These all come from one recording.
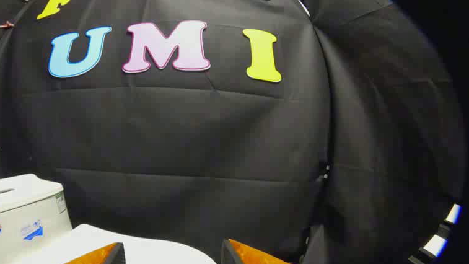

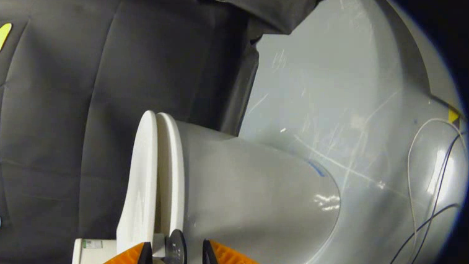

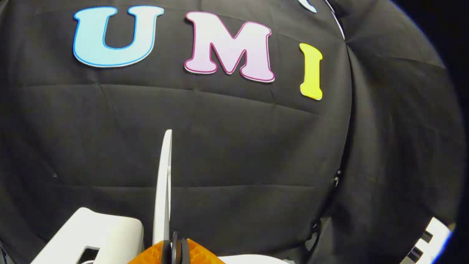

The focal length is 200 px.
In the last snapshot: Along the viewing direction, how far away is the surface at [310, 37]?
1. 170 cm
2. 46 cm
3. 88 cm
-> 3.
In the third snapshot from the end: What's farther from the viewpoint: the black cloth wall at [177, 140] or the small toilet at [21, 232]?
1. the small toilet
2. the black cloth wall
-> 2.
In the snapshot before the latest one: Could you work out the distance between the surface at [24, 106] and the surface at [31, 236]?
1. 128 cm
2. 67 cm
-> 2.
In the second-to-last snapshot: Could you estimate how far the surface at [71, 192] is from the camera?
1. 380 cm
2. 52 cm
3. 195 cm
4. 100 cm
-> 2.
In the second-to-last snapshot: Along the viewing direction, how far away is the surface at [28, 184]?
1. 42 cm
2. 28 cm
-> 1.
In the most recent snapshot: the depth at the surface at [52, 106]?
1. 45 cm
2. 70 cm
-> 1.
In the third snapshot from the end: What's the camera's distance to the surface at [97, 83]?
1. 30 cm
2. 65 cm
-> 2.
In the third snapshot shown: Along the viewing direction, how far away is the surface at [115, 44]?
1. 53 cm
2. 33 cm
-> 1.
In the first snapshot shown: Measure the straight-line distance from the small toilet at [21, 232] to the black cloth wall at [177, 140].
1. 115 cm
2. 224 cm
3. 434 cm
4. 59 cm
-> 4.
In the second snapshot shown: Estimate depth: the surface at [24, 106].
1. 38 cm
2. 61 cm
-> 1.
